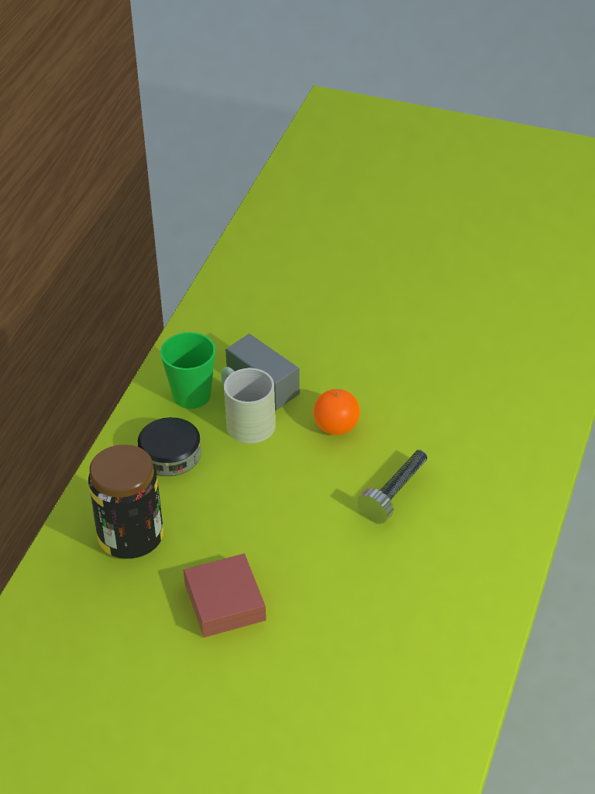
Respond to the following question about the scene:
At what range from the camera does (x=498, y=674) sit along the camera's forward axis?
182.8cm

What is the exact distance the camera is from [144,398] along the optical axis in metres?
2.17

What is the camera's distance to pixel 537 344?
2.24 meters

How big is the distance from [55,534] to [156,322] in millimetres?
1317

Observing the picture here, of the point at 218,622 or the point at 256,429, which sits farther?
the point at 256,429

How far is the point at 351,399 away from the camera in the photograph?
2086mm

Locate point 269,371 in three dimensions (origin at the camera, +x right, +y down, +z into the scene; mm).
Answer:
(-38, -36, 2128)

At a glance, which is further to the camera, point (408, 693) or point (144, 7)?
point (144, 7)

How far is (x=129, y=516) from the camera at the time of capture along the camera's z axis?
189.8cm

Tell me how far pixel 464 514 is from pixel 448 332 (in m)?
0.36

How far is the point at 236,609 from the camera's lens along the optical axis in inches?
73.39

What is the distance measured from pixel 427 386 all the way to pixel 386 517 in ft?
0.91

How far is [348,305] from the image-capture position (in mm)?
2305

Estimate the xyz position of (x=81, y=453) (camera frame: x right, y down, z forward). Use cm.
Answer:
(-43.0, 11.4, 303.3)

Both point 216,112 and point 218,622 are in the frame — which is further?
point 216,112

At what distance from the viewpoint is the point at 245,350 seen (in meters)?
2.16

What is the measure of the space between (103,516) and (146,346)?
1364mm
